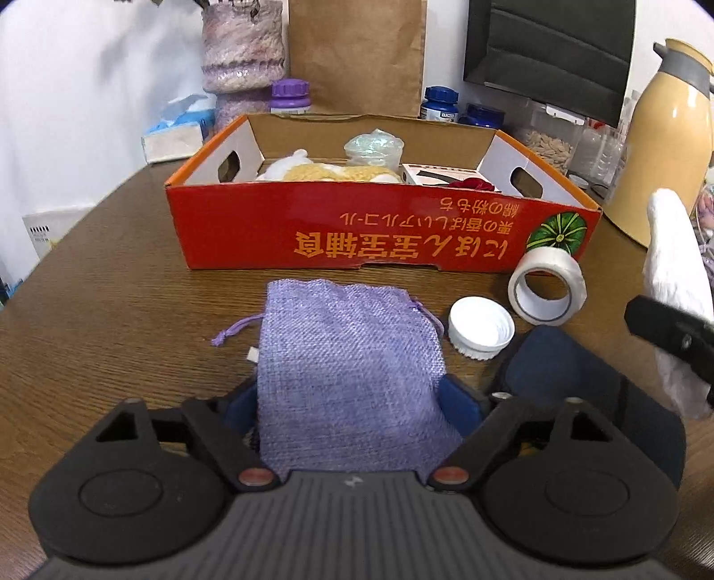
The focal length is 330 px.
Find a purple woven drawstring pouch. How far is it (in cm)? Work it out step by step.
Pixel: (348, 348)
Edges: (256, 378), (445, 379)
Apparent span = √((445 - 256)² + (379 - 378)²) = 189 px
Real span ≈ 8.2 cm
Depth = focal length · real span / apparent span = 330 · 8.2 / 189 = 14.3 cm
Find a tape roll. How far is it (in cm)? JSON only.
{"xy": [546, 285], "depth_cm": 24.4}
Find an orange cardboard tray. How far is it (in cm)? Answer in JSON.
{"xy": [379, 241], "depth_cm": 22.2}
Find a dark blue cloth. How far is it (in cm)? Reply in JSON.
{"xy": [580, 379], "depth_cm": 14.4}
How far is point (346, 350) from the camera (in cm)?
15.0
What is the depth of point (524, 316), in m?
0.21
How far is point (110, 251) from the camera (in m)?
0.25
